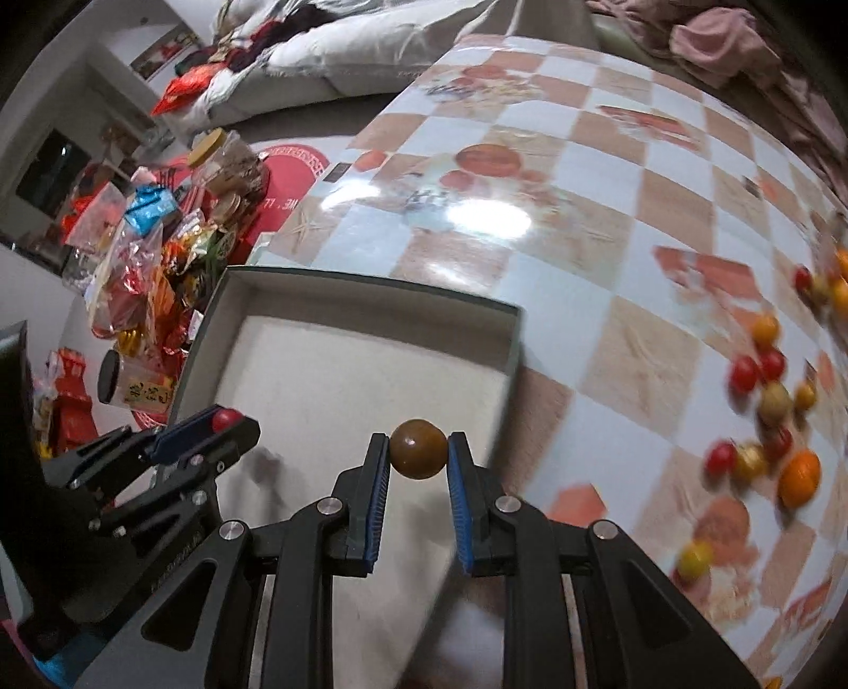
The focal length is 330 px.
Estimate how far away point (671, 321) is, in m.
0.144
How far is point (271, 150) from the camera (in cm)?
66.4
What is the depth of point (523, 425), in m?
0.157
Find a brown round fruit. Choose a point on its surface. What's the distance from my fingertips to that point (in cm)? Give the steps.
Where the fingertips would meet: pixel (418, 451), depth ≈ 12.9 cm
Brown round fruit: pixel (416, 443), depth ≈ 11.0 cm
Ahead = object depth − fingertip depth = 11.0 − 12.9 = -1.9 cm
Right of the fingertips ≈ -0.1 cm
Down from the fingertips ≈ -0.8 cm
Total distance = √(ahead² + right² + down²) = √((-1.9)² + (-0.1)² + (-0.8)²) = 2.1 cm
